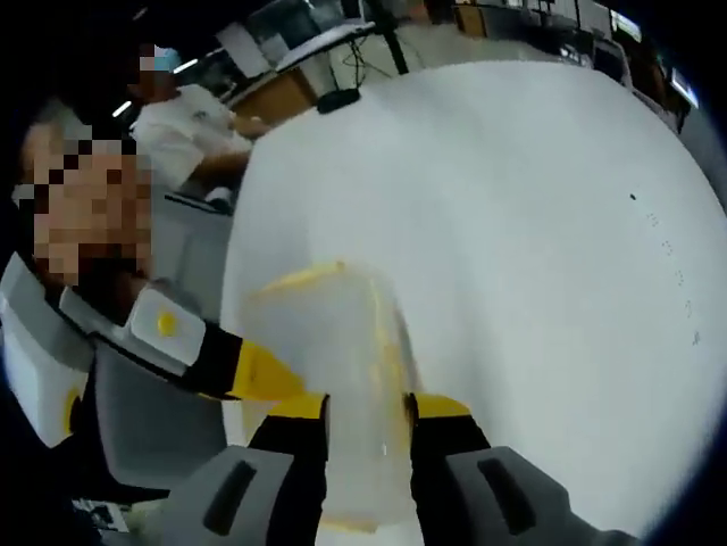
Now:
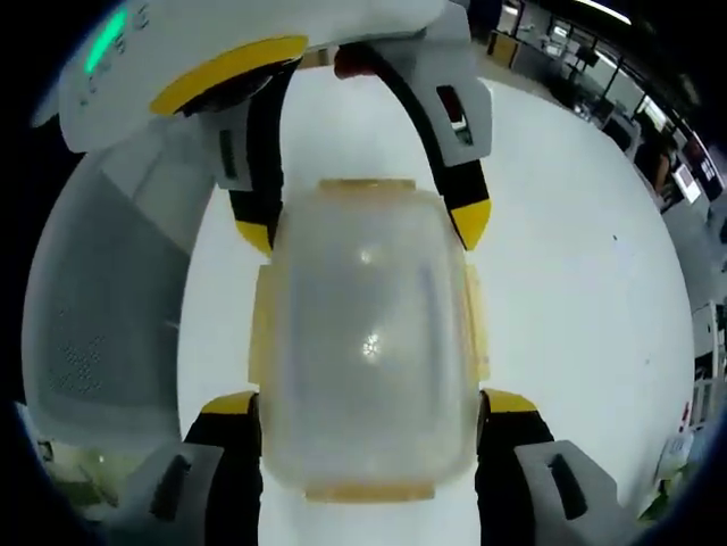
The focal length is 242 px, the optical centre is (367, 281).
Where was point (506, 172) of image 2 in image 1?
[481, 177]
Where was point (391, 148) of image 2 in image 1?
[355, 200]
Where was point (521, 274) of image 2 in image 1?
[508, 303]
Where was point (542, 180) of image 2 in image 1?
[529, 167]
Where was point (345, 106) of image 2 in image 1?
[312, 163]
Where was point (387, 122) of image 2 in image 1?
[350, 168]
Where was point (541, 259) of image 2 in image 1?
[534, 275]
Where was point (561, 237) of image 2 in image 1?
[561, 233]
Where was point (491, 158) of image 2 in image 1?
[462, 167]
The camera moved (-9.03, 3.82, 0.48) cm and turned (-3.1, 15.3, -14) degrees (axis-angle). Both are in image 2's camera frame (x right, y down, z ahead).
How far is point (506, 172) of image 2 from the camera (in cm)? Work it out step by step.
Same point in image 1: (481, 177)
Lens distortion: too large to triangulate
Estimated depth ≈ 25.6 cm
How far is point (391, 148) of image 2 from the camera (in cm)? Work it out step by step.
Same point in image 1: (355, 200)
Lens distortion: too large to triangulate
Estimated depth ≈ 26.0 cm
